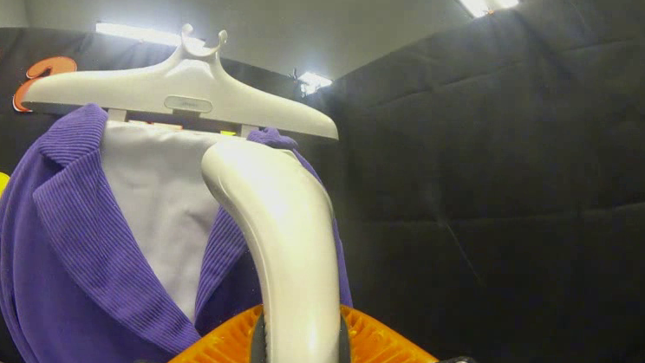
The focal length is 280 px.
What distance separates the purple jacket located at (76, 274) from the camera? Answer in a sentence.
That's 13.1cm.

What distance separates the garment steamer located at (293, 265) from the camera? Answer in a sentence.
That's 11.7cm.

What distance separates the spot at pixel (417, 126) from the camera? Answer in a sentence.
That's 71.4cm.

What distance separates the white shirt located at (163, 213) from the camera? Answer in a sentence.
That's 21.0cm.

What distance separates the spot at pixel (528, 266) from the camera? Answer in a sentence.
That's 43.7cm.

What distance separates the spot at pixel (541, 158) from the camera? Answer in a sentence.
That's 45.5cm.

